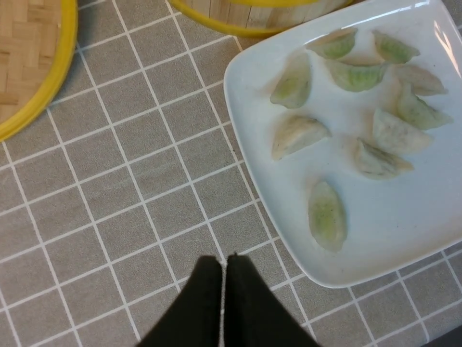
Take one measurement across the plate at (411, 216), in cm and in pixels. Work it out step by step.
Physical span ≈ 23.8 cm
Edge pixels: (319, 18), (427, 256)
Span in the image = √((427 - 319)² + (256 - 18)²) = 261 px
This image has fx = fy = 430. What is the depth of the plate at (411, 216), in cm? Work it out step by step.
Distance from the camera = focal length × physical span / span in the image = 430 × 23.8 / 261 = 39.2 cm
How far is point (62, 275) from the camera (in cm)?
38.2
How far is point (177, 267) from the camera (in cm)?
38.7
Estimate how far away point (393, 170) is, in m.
0.387
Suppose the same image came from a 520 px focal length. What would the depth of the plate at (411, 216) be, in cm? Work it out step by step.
Distance from the camera = focal length × physical span / span in the image = 520 × 23.8 / 261 = 47.4 cm
